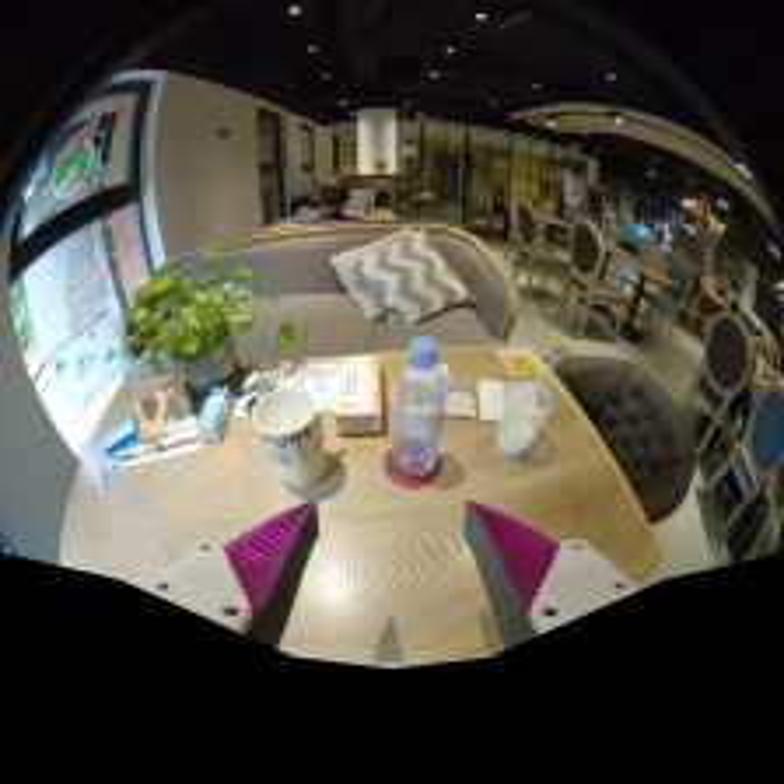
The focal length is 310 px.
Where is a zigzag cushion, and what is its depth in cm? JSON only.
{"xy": [411, 278], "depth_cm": 123.1}
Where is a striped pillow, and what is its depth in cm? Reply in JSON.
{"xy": [344, 264], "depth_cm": 133.0}
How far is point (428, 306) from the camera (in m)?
1.246
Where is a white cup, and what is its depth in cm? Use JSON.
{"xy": [299, 449], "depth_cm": 37.3}
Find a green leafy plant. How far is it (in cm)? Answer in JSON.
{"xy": [176, 316], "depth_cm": 46.2}
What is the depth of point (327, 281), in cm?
142.0
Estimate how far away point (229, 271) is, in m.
1.330
